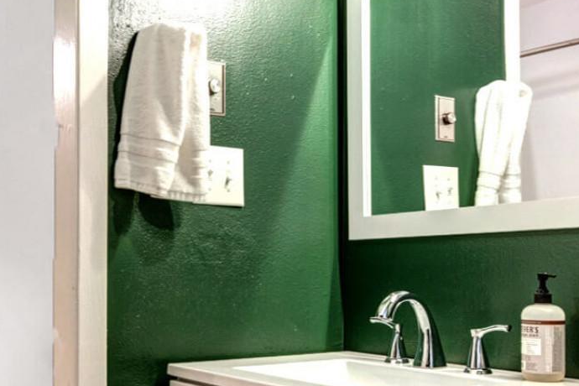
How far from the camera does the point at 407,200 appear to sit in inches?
74.8

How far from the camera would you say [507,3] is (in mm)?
1694

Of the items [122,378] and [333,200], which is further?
[333,200]

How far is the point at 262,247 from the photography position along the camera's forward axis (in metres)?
1.95

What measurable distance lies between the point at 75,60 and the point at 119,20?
133 millimetres

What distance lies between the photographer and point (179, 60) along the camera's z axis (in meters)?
1.77

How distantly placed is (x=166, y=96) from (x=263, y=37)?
34 cm

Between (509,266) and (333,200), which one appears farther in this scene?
(333,200)

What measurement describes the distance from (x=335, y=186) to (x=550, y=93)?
645 millimetres

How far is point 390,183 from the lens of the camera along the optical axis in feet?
6.40

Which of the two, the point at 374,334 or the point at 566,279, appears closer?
the point at 566,279

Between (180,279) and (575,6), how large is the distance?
3.11 feet

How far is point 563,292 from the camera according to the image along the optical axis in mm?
1515

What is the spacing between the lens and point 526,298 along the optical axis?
1594 mm

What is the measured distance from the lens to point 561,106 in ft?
5.11

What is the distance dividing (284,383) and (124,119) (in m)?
0.66

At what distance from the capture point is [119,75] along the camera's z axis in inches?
71.5

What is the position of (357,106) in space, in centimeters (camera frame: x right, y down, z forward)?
(16, -20, 204)

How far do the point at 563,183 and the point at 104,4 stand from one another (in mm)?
968

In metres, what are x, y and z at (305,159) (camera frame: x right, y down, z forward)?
(0.04, -0.08, 2.04)

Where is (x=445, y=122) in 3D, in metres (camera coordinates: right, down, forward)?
(0.33, -0.15, 1.84)
